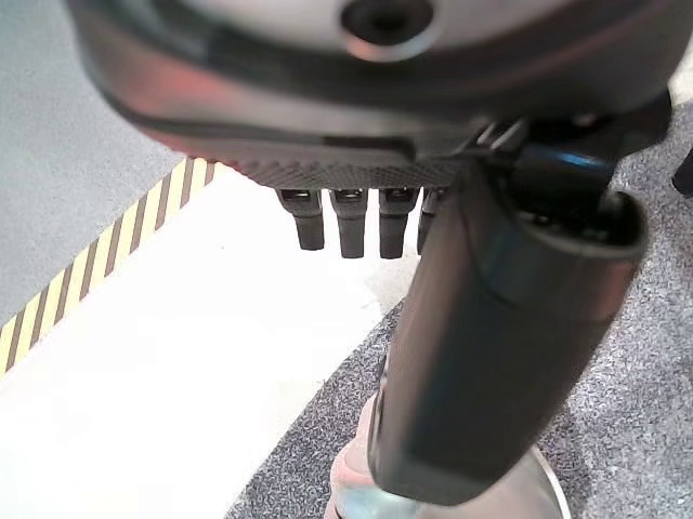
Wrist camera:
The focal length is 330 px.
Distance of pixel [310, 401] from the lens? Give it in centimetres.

51.3

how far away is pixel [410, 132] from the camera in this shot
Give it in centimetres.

5.9

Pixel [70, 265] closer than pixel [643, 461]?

no

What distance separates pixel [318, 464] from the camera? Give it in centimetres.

48.2

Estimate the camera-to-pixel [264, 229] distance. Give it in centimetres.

59.7

